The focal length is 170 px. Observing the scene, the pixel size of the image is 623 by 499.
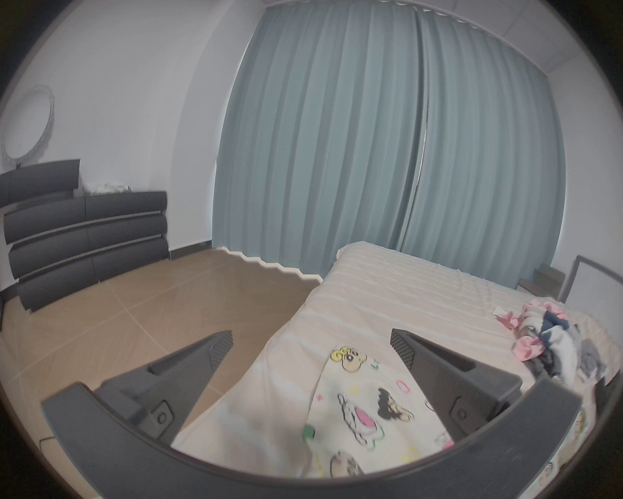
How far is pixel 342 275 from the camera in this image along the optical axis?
502 millimetres

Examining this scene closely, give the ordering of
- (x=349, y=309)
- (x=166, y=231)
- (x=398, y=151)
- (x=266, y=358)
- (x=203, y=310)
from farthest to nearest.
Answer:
(x=166, y=231) > (x=398, y=151) > (x=203, y=310) > (x=349, y=309) > (x=266, y=358)

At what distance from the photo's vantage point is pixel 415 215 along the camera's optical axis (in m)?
1.001

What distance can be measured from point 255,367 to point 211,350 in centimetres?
16.6

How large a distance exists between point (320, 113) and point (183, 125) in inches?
40.75

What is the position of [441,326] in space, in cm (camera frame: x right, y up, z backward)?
(29.7, -17.4, -30.0)

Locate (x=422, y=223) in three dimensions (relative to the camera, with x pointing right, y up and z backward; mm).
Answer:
(767, 175, -1019)

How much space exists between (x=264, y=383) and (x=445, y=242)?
132.7cm

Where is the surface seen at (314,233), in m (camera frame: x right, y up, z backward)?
(0.027, 0.121, -1.285)

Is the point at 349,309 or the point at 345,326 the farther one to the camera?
the point at 349,309

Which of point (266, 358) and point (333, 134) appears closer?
point (266, 358)

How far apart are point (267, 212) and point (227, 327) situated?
926 millimetres

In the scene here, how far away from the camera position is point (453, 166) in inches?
33.65

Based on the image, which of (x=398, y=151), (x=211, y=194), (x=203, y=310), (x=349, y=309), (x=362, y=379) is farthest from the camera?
(x=211, y=194)

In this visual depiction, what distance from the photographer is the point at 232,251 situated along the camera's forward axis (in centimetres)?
156.2

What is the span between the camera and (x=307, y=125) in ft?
3.545

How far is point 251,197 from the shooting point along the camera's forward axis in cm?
133.6

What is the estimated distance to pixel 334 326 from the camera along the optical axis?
11.00 inches

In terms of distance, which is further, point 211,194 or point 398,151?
point 211,194

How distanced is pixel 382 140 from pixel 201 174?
1446 mm

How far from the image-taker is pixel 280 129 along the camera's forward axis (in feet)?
3.713

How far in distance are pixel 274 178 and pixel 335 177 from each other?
0.481m

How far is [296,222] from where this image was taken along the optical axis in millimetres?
1313
